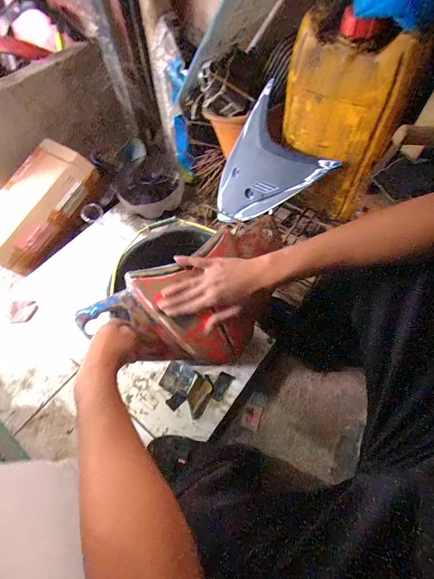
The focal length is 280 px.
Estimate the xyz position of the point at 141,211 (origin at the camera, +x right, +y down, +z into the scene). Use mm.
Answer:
(-281, -292, 1055)

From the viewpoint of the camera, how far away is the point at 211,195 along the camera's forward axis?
1.084 meters

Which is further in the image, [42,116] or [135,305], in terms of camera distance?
[42,116]

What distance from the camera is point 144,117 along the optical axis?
3.724ft

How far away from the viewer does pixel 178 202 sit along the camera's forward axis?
1075 millimetres

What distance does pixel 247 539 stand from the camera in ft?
1.798

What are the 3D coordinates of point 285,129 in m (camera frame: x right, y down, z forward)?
(0.159, -0.371, 0.658)

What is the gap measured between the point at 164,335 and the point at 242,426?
0.411 m

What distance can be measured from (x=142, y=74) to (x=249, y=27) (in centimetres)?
53.2

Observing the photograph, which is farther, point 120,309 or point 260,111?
point 260,111

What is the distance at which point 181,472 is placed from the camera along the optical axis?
25.23 inches

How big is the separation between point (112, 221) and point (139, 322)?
0.749m

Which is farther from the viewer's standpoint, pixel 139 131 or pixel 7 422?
pixel 139 131

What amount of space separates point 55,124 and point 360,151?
1164 mm

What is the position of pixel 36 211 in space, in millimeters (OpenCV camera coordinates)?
(-628, -273, 986)

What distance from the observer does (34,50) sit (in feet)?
3.712

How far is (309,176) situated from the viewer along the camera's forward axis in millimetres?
640

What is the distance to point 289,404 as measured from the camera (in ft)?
2.539

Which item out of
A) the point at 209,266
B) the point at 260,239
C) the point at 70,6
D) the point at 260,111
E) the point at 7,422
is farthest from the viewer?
the point at 70,6

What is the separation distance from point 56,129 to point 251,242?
110.2 cm

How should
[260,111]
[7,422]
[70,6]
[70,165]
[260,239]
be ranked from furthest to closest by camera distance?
[70,6], [70,165], [7,422], [260,111], [260,239]

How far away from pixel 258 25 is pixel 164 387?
0.914 m

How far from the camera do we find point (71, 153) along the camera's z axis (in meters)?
1.020
